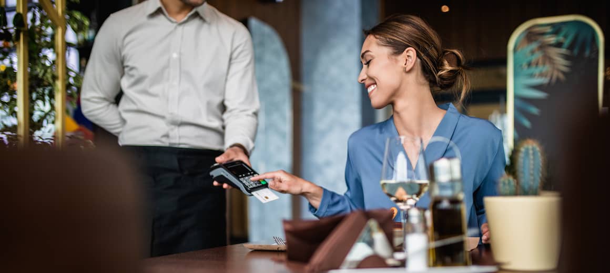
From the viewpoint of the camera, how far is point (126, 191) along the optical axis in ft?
1.49

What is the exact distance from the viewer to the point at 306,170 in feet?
20.7

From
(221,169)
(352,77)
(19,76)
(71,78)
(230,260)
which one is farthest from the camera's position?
(352,77)

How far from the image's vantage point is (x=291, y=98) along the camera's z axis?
587cm

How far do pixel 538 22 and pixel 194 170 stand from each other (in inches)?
156

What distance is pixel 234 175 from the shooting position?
4.80 feet

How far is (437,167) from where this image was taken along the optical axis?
0.85 meters

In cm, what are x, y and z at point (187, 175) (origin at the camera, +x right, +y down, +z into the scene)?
(-41, 13, 204)

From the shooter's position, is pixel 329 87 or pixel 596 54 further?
pixel 329 87

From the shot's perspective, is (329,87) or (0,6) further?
(329,87)

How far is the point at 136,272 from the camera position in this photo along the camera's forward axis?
0.48m

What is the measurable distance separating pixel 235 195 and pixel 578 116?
15.2 feet

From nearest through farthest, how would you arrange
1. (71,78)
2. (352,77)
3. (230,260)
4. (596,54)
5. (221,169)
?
(230,260)
(221,169)
(71,78)
(596,54)
(352,77)

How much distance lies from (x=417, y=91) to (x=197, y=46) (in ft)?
2.88

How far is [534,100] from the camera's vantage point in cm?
497

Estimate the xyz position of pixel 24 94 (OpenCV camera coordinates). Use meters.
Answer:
(-0.89, -0.13, 1.88)

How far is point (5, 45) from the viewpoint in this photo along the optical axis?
2039mm

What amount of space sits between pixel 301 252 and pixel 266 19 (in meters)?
4.59

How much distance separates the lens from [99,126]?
7.63 feet

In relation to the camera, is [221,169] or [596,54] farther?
[596,54]

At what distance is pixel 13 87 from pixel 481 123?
1627mm

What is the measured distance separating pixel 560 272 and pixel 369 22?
16.8ft

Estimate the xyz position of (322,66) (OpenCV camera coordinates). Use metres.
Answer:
(0.19, -0.74, 6.21)
